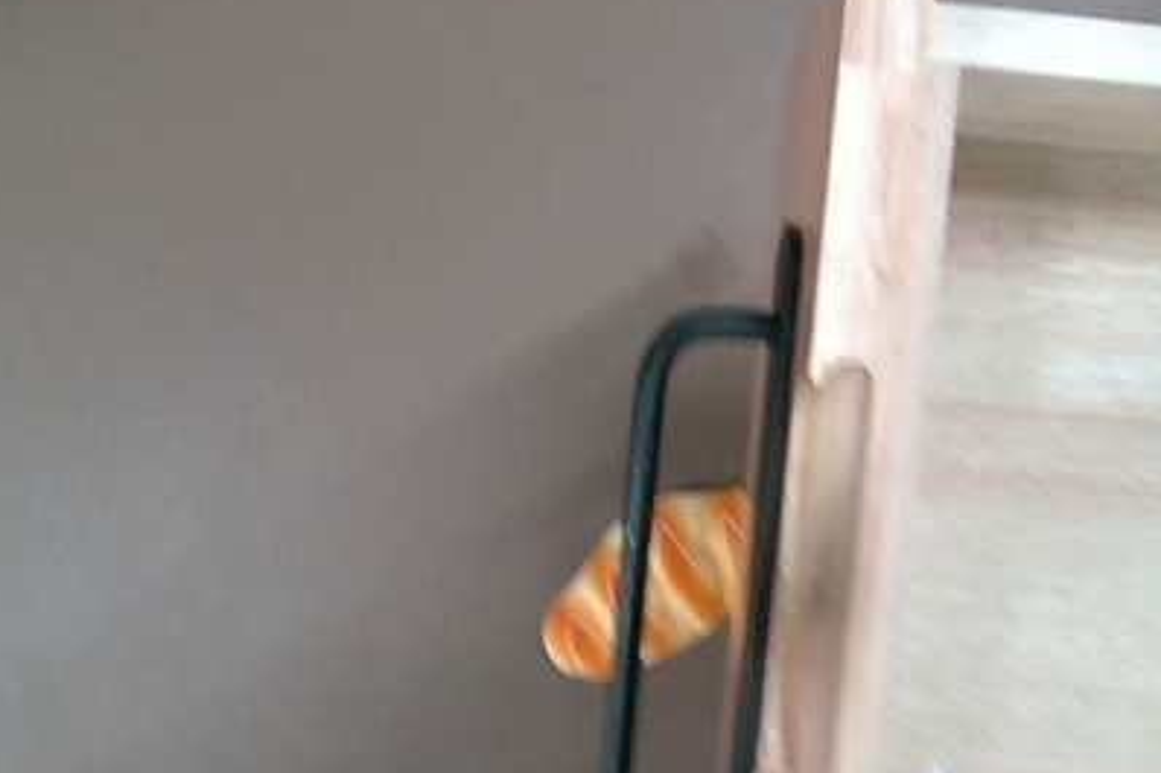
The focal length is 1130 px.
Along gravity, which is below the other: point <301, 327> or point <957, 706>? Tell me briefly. Point <301, 327> is lower.
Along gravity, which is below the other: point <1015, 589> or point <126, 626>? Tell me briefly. Point <126, 626> is lower.
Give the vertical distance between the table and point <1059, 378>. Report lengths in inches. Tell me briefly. It's 7.9 inches up.
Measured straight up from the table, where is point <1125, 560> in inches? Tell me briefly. Its height is 7.8 inches.
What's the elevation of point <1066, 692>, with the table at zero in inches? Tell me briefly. It's 7.9 inches up.
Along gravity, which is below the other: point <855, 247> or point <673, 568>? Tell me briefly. It's point <673, 568>.
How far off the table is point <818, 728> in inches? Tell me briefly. Its height is 11.6 inches.
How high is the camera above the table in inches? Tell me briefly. It's 20.6 inches up.
